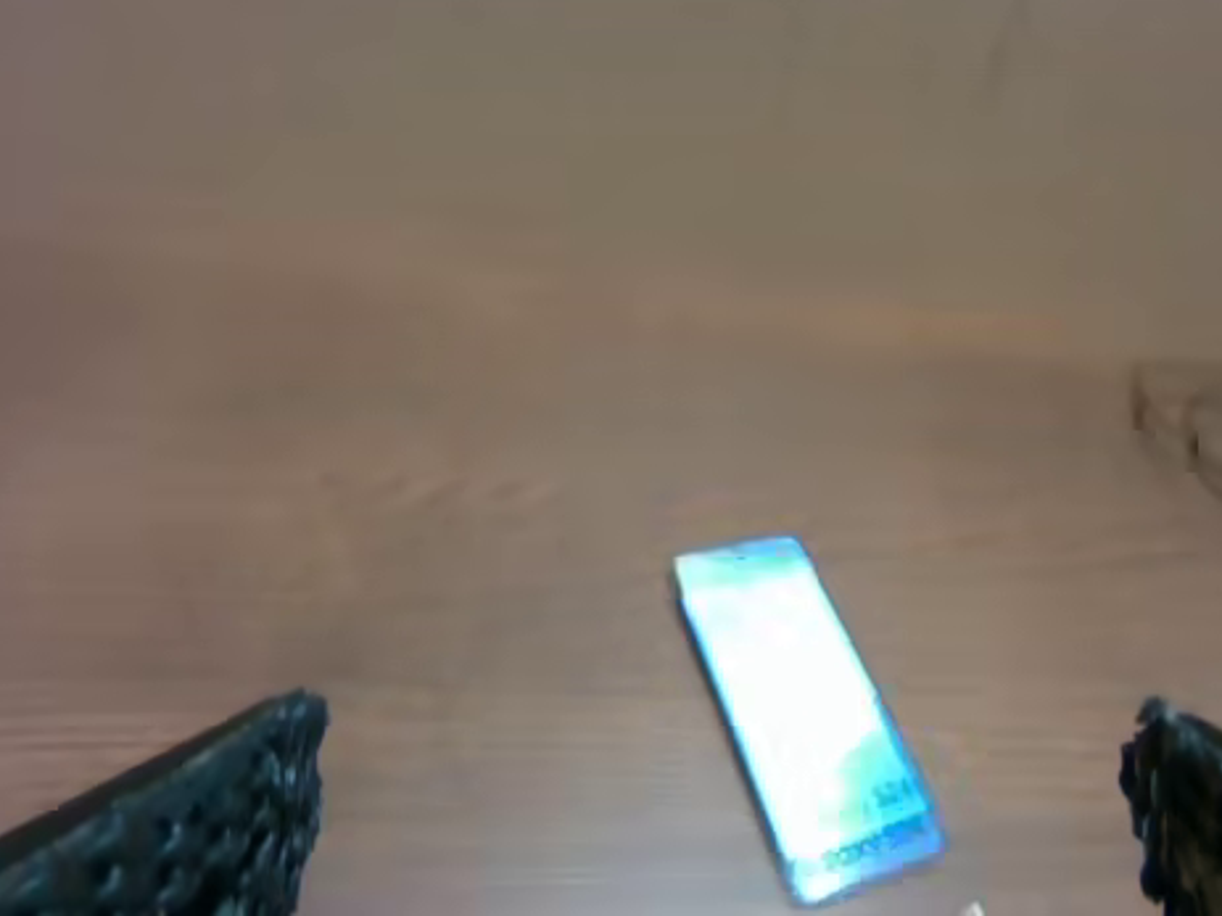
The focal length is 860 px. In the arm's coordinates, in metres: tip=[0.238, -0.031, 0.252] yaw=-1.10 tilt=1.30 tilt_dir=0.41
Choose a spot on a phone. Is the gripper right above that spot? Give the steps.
Phone: pixel (830, 769)
Spot straight below the gripper: below the image
Offset right in the image ≈ 0.102 m
Offset up in the image ≈ 0.134 m
Image right, in the arm's axes = (cos(yaw), sin(yaw)) = (cos(-1.10), sin(-1.10)) = (0.454, -0.891)
Image up, in the arm's axes = (-sin(yaw), cos(yaw)) = (0.891, 0.454)
Move = offset right × image right + offset up × image up = 0.102 × (0.454, -0.891) + 0.134 × (0.891, 0.454) = (0.166, -0.030) m
Target = tip + move = (0.238, -0.031) + (0.166, -0.030) = (0.404, -0.061) m
Length of the move = √(0.166² + (-0.030)²) = 0.169 m
Lined up (within 0.02 m)? 0.169 ≥ 0.02, so no
